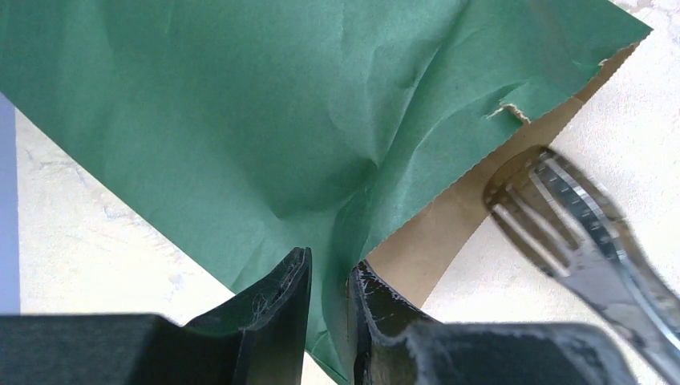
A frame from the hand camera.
### Work out how much farther the spot at (3, 123) lies from the camera than the spot at (650, 165) does.
Options: 19.0 centimetres | 10.2 centimetres
10.2 centimetres

### distance from camera to the spot at (261, 138)?
Options: 9.9 centimetres | 17.5 centimetres
17.5 centimetres

### quick q: the spot at (241, 256) under 8.5 centimetres from the cam?
Options: No | Yes
No

### From where this photo was taken, how far away is the spot at (257, 293)?
Options: 18.8 centimetres | 4.4 centimetres | 9.1 centimetres
9.1 centimetres

### Quick one: depth of the spot at (130, 309)?
Options: 11.8 centimetres | 23.9 centimetres | 16.8 centimetres | 34.0 centimetres
34.0 centimetres

### distance camera the spot at (512, 310)
Options: 28.0 centimetres | 13.0 centimetres
28.0 centimetres

### The spot at (261, 138) from the spot at (130, 309), distance?
Options: 16.3 centimetres | 46.9 centimetres | 9.6 centimetres | 27.6 centimetres
27.6 centimetres

